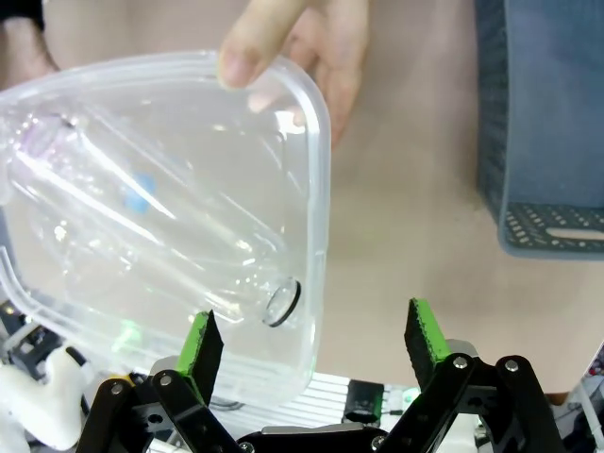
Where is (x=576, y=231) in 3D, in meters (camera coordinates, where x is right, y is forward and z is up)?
(0.275, 0.267, 0.002)

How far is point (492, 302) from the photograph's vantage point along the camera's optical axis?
39.2 centimetres

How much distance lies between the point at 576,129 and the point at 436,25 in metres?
0.197

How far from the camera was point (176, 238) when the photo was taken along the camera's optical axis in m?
0.451

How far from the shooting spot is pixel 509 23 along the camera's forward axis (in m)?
0.179

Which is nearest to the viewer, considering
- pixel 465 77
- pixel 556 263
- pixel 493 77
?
pixel 493 77

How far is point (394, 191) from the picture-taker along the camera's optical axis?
371mm

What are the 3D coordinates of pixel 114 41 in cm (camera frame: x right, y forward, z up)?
(-26.0, 37.2, 26.5)

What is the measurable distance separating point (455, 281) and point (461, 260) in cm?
2.9

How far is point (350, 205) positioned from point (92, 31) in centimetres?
44.9

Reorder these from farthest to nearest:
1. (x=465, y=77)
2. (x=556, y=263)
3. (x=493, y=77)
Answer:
(x=556, y=263) > (x=465, y=77) > (x=493, y=77)

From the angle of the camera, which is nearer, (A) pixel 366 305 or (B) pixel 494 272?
(B) pixel 494 272

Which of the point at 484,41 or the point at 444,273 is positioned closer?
the point at 484,41

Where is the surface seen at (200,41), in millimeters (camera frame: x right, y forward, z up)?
(-121, 352, 229)

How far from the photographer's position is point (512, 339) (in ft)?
1.329

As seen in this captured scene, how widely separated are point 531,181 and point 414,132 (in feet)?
0.488

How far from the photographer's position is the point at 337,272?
0.426 metres

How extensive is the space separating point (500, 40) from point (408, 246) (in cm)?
25.2

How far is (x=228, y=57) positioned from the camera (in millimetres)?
152

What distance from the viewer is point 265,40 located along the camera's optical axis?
150 mm

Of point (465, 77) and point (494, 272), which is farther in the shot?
point (494, 272)

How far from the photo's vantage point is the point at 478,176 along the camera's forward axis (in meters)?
0.339

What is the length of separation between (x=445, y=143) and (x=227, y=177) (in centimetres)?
25.2
